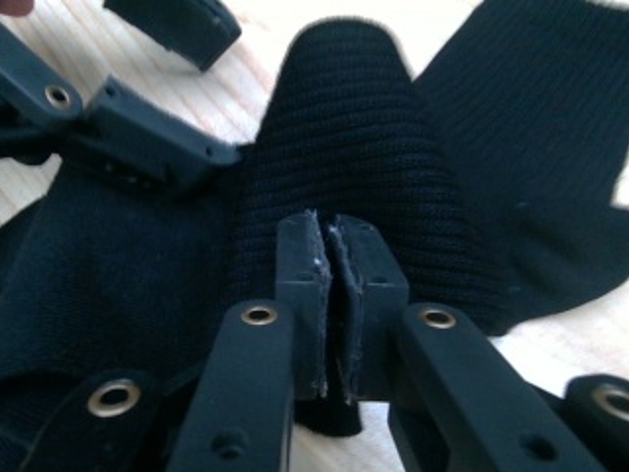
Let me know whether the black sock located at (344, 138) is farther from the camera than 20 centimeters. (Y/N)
N
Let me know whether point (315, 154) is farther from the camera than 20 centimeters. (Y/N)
N
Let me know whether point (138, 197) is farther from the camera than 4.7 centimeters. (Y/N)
Y
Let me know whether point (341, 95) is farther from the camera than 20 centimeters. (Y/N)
N
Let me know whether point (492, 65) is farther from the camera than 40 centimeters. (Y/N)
N
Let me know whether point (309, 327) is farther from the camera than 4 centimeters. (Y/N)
Y
